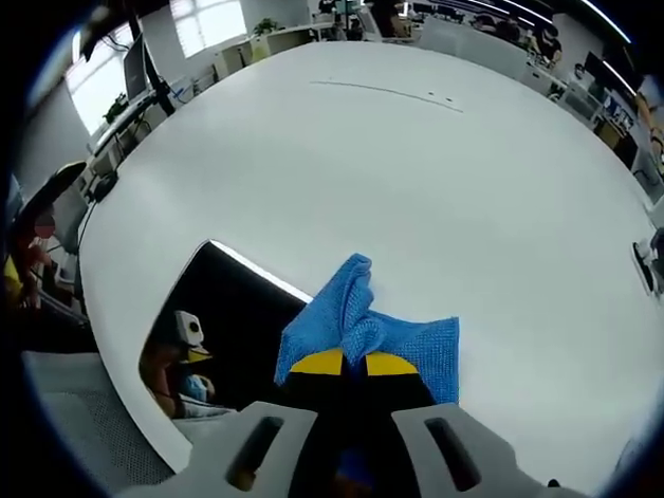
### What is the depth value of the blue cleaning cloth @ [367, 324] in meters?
Close to 0.100 metres.

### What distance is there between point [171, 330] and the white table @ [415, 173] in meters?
My estimate is 0.265 metres.

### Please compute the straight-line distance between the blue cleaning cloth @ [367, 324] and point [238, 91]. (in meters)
approx 0.591 metres

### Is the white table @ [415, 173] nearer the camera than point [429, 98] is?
Yes.

